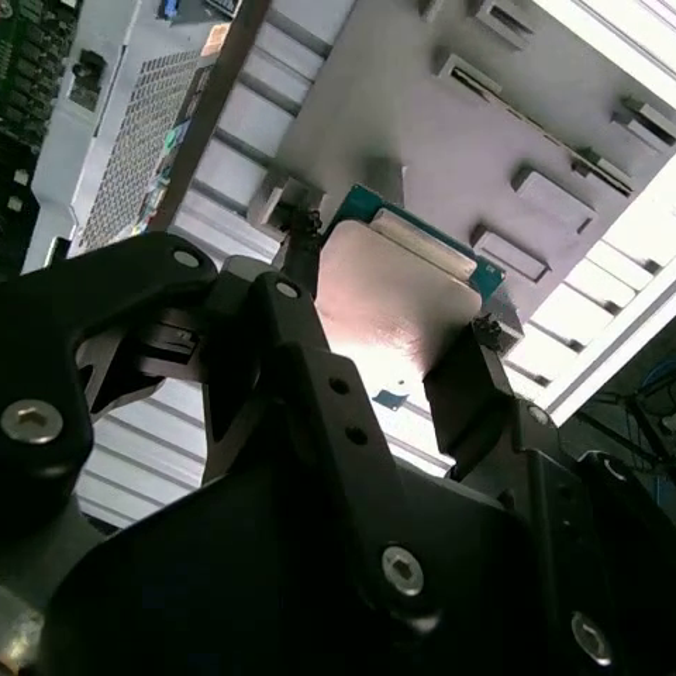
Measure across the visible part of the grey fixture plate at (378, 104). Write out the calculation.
Actual size: about 21.6 cm
Edge pixels: (329, 58), (620, 213)
Apparent size = sqrt((620 - 329)^2 + (213 - 58)^2) = 330 px
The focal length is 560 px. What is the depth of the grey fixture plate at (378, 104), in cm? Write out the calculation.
Distance = focal length * actual size / apparent size = 560 * 21.6 / 330 = 36.7 cm
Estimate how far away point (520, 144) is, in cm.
35.6
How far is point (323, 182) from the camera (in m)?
0.377
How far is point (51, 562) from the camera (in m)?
0.060
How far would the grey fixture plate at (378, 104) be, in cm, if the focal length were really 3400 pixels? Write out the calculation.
Distance = focal length * actual size / apparent size = 3400 * 21.6 / 330 = 222.5 cm
